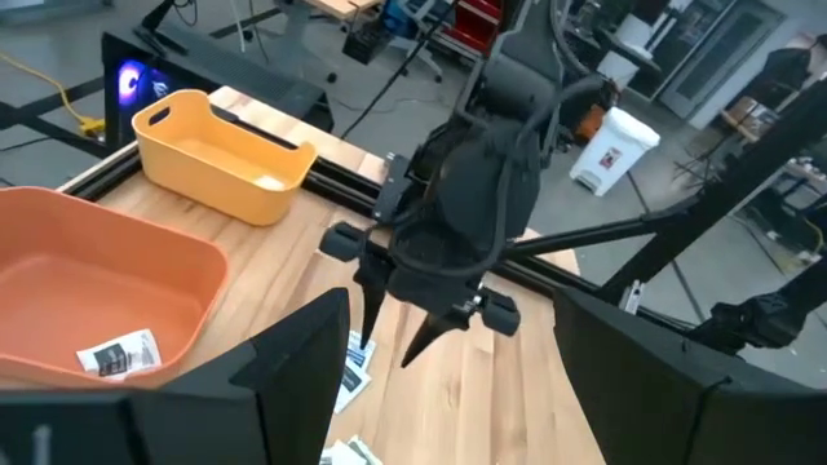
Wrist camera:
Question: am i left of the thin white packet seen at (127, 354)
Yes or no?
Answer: No.

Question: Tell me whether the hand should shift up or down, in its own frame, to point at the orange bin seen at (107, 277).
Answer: Down.

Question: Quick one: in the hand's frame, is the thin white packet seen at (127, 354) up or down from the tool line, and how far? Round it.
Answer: 0.17 meters down.

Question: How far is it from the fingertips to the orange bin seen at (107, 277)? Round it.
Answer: 0.44 meters.

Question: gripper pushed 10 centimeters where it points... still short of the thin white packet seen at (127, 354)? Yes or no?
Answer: Yes.

